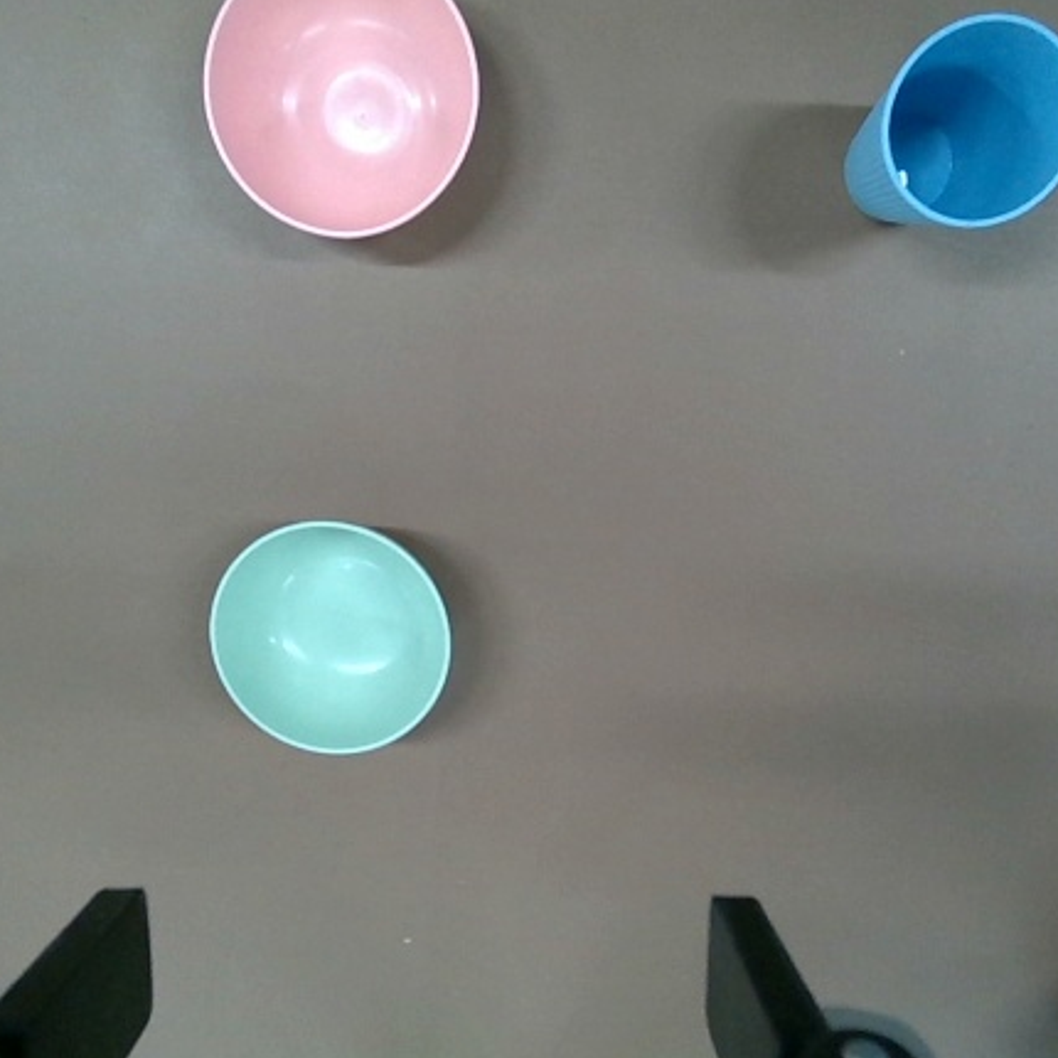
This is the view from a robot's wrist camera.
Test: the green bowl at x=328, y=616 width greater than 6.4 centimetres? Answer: yes
